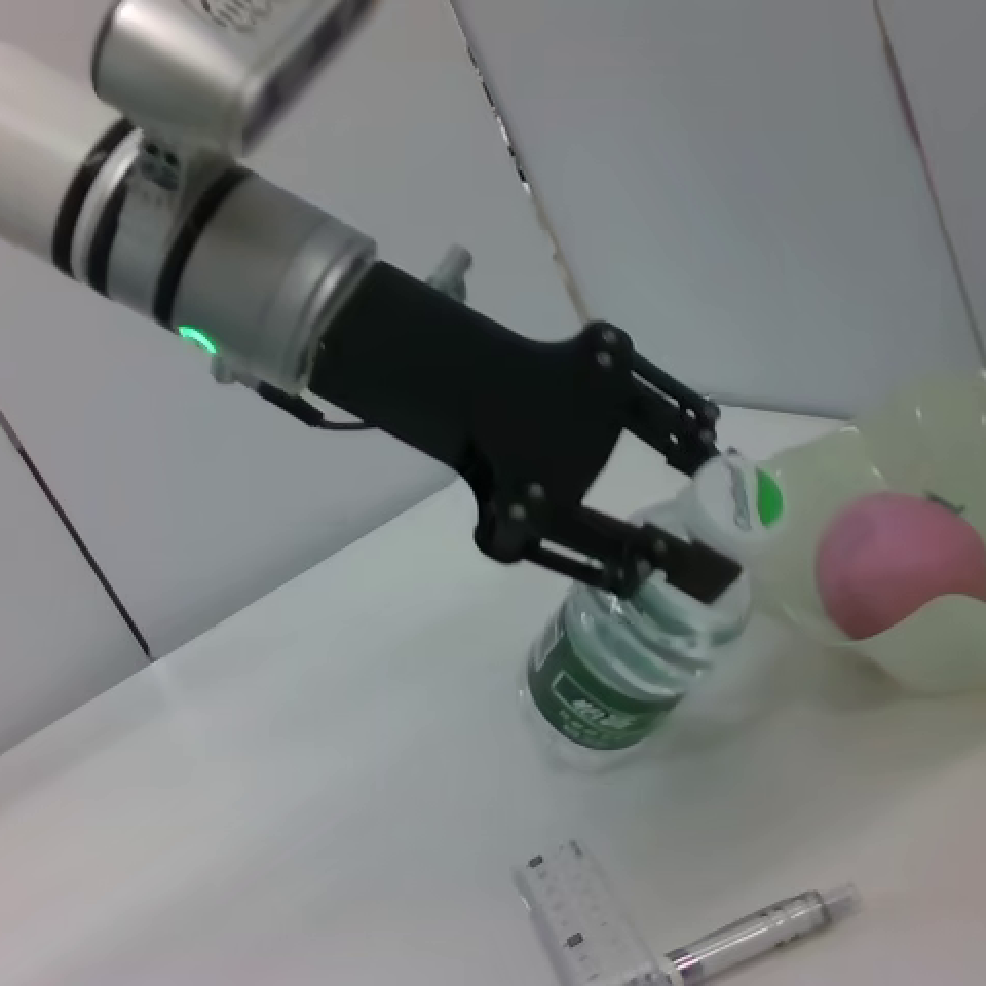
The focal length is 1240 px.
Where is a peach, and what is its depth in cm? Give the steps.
Pixel: (904, 559)
Opposite edges: (817, 582), (976, 533)
Size in pixels = sqrt((976 - 817)**2 + (582 - 533)**2) = 166 px
True size ~ 6.2 cm
Distance = focal length * true size / size in pixels = 1240 * 6.2 / 166 = 46.3 cm
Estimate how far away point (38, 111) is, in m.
0.362
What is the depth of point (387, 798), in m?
0.569
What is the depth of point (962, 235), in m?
0.585
